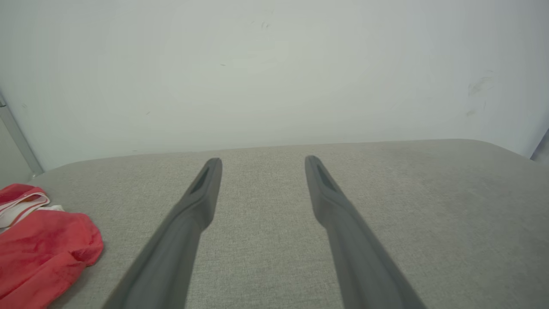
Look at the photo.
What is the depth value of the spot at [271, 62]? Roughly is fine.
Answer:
55 centimetres
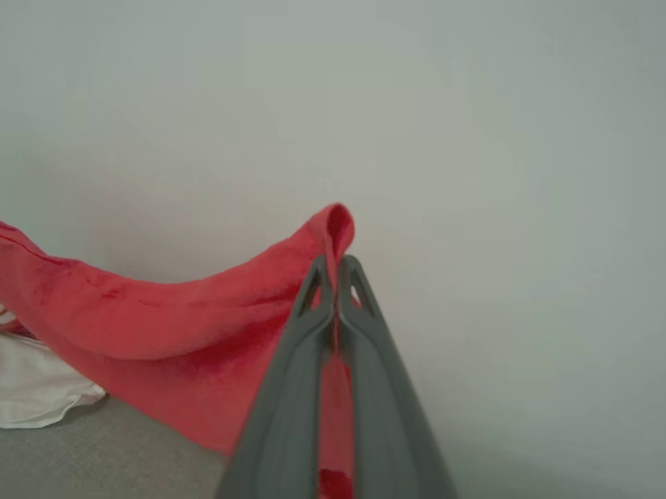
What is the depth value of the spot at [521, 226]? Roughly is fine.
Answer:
21 centimetres
